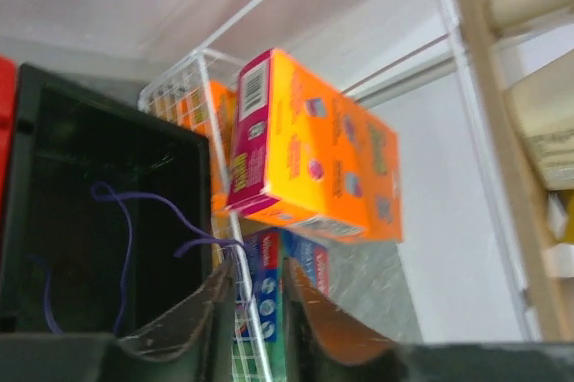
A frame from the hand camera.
Operator: What's the actual width across the orange box at (315, 169)? Answer in cm.
Robot: 11
Operator: How far are the orange box at (315, 169) and the black bin at (78, 139) from each other? Answer in cm.
Robot: 15
Operator: Guess how far the orange box at (315, 169) is from the lens. Answer in cm.
Robot: 26
